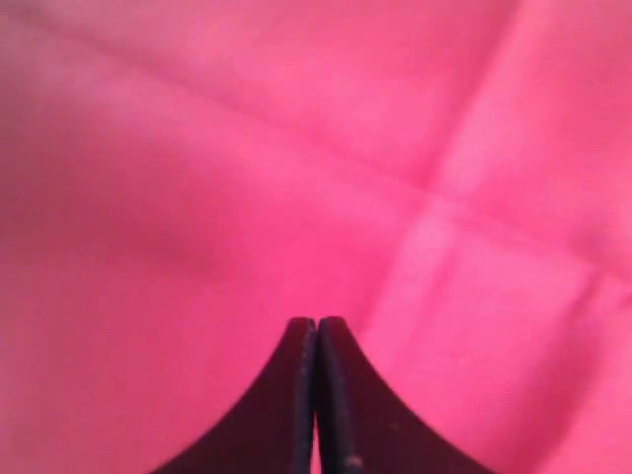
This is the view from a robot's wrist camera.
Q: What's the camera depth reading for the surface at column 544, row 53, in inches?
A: 5.5
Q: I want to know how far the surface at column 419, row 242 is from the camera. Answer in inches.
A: 5.8
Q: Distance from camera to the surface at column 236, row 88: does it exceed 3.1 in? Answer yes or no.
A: yes
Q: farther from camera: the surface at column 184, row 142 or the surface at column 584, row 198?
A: surface at column 184, row 142
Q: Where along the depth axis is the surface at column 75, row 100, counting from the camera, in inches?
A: 6.8
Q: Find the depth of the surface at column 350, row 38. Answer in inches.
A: 6.0
